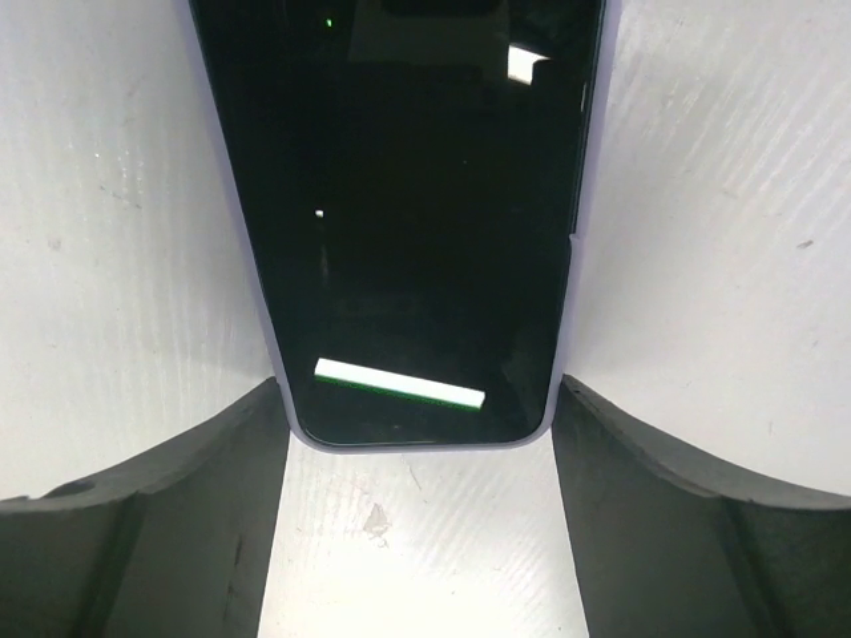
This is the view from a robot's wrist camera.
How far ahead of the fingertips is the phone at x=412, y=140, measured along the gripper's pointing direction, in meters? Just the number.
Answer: 0.012
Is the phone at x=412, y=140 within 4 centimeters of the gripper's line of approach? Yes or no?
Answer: no
